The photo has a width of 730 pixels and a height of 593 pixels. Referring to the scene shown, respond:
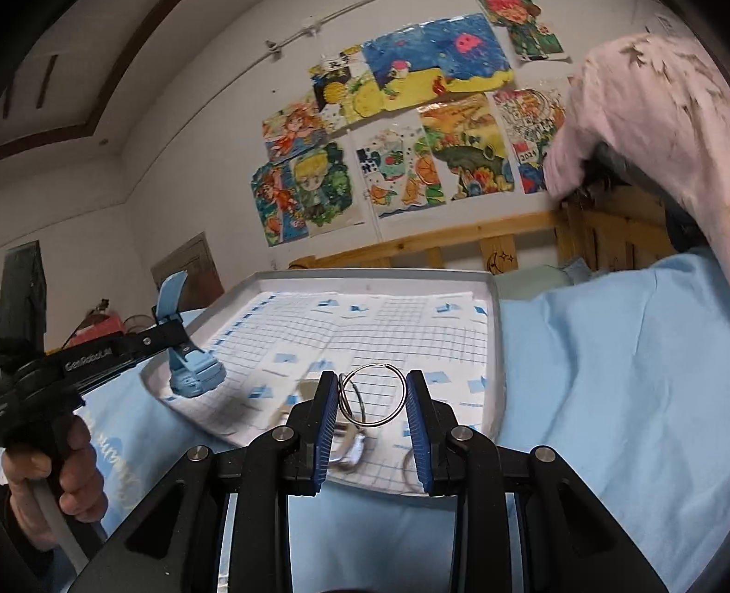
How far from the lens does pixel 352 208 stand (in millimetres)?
1060

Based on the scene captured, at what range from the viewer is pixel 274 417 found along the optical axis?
0.699 feet

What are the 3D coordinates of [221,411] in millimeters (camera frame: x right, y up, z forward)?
(-135, -106, 227)

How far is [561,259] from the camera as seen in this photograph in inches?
30.73

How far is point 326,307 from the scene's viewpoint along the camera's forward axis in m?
0.343

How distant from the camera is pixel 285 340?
0.991ft

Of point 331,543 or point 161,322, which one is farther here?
point 161,322

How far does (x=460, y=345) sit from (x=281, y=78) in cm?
131.7

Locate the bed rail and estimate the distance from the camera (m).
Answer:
(412, 247), 0.977 m

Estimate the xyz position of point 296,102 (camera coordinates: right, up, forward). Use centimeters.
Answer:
(-28.7, 81.9, 97.3)

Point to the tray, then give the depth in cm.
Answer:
(493, 319), 24.2 cm

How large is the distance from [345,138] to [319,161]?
0.142 metres

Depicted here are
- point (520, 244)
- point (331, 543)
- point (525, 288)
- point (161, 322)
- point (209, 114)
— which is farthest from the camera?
point (209, 114)

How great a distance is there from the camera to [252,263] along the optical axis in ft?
4.453

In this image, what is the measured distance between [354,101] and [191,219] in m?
1.170

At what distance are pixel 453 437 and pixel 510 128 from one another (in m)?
1.008

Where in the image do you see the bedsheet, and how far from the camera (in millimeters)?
(597, 389), 129 millimeters

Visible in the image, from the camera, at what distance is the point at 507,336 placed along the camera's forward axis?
0.774ft

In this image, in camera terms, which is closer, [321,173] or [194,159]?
[321,173]

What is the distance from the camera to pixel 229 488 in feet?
0.201
